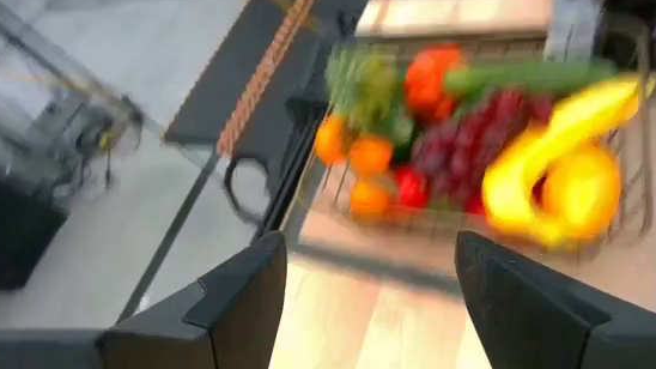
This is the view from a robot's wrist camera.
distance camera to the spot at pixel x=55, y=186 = 227.4 cm
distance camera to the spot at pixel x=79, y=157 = 239.2 cm
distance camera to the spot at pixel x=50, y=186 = 225.9 cm
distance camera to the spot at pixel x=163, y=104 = 239.1 cm
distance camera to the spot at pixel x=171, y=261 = 171.7 cm
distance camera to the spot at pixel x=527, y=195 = 27.7 cm
